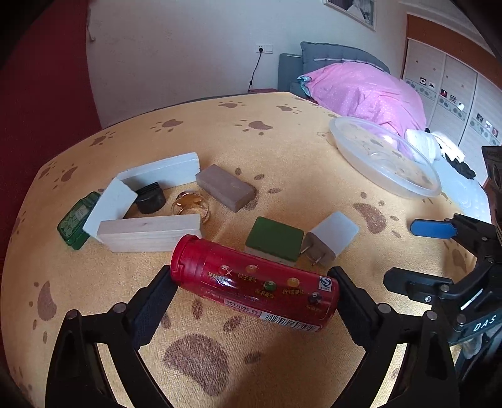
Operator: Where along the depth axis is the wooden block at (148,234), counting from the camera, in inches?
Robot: 5.0 in
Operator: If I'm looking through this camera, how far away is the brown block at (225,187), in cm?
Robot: 18.1 cm
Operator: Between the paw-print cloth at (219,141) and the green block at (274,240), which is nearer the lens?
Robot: the green block
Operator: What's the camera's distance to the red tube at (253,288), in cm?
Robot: 8.7 cm
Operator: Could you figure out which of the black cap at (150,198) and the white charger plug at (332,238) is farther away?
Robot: the black cap
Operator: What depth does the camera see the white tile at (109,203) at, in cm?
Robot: 13.8 cm
